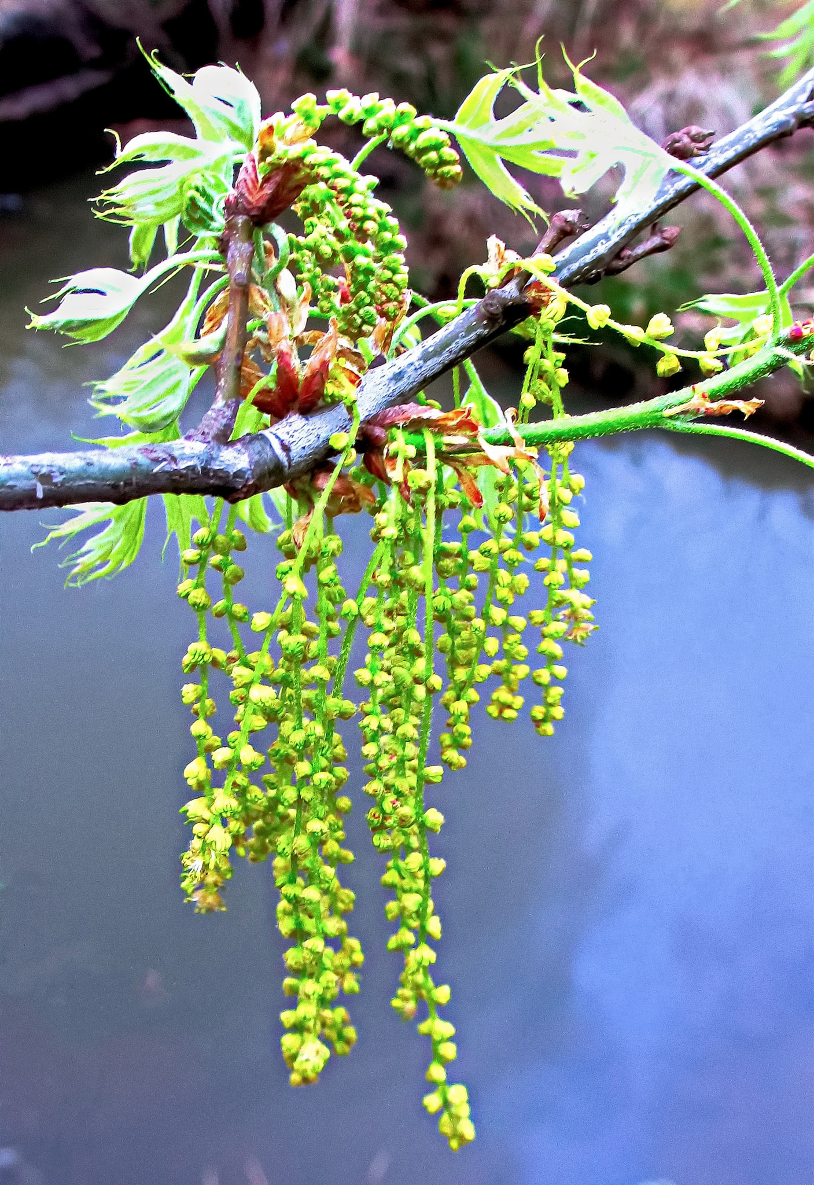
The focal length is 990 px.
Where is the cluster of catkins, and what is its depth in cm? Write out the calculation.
Pixel: (398, 720)
Opposite edges: (291, 1081), (428, 435)
Size in pixels = sqrt((428 - 291)^2 + (1081 - 435)^2) = 660 px
Real size ≈ 7.7 cm
Depth = focal length * real size / size in pixels = 990 * 7.7 / 660 = 11.6 cm
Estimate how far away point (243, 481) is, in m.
0.105
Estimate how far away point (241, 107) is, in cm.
11.3
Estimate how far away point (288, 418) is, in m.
0.114
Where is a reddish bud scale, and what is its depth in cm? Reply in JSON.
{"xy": [266, 190], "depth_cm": 10.7}
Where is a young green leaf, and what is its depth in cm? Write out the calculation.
Pixel: (557, 139)
Opposite edges: (441, 125), (673, 165)
Size in pixels = sqrt((673 - 441)^2 + (165 - 125)^2) = 235 px
Real size ≈ 2.7 cm
Depth = focal length * real size / size in pixels = 990 * 2.7 / 235 = 11.4 cm
